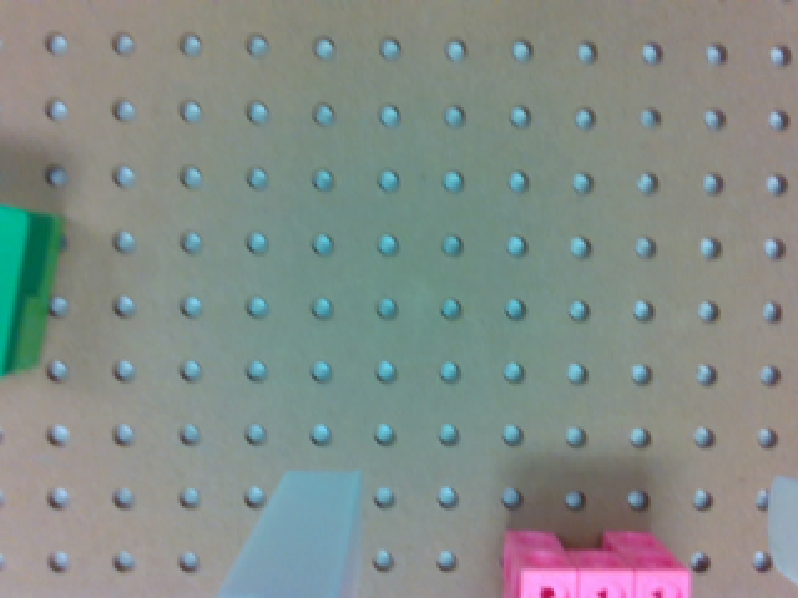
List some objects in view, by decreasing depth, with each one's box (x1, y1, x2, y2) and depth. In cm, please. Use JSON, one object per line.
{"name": "pink plastic block", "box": [603, 531, 668, 553], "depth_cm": 29.4}
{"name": "pink plastic block", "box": [504, 531, 564, 598], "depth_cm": 28.8}

